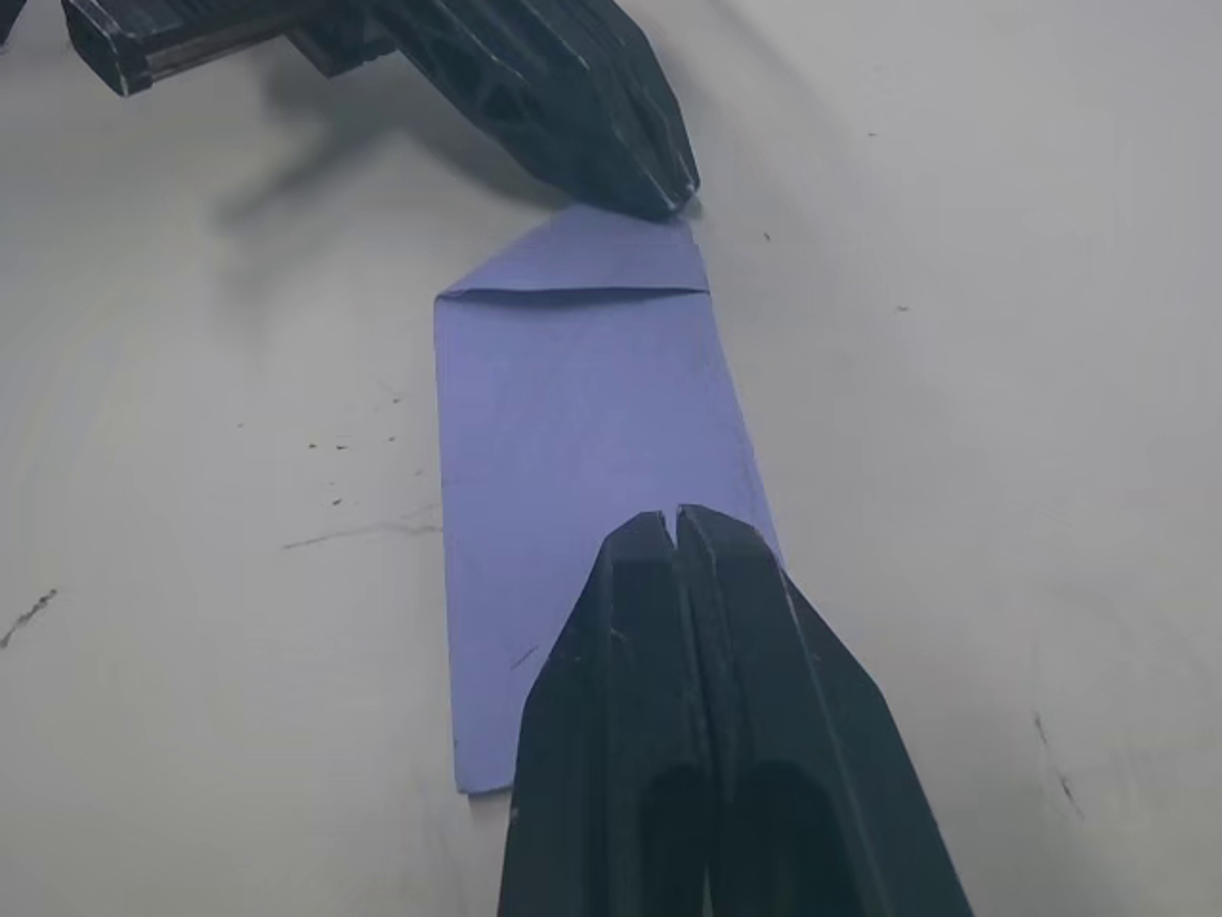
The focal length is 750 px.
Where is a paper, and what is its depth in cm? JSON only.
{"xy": [587, 405], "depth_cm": 12.5}
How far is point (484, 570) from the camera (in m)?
0.110
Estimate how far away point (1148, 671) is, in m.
0.103
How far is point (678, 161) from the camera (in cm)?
14.0
